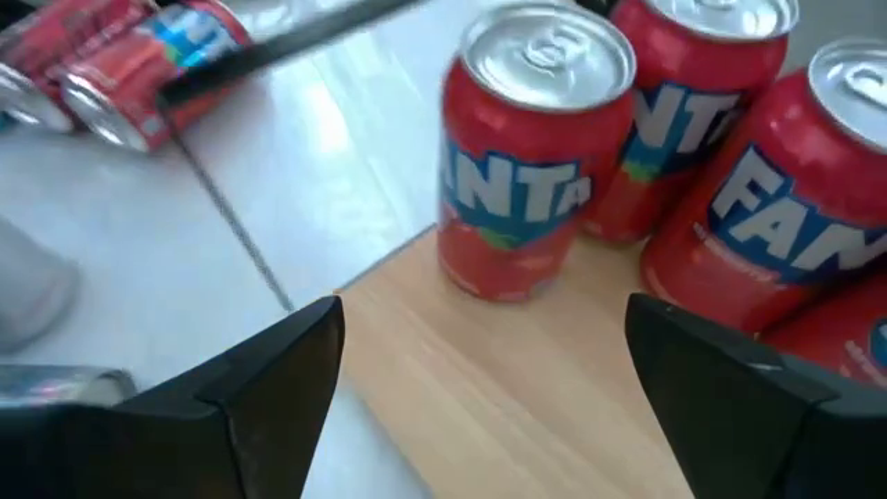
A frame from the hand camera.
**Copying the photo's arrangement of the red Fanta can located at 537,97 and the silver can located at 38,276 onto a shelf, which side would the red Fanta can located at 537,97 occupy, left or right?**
Right.

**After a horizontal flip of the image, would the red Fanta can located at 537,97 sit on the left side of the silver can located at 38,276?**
Yes.

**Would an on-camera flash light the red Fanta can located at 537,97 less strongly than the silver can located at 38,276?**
No.

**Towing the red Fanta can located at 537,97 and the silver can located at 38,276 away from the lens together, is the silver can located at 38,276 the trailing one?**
No.

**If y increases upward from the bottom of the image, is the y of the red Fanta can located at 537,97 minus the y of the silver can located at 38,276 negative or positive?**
Positive.

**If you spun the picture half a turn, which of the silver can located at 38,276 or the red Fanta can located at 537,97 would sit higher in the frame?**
The silver can.

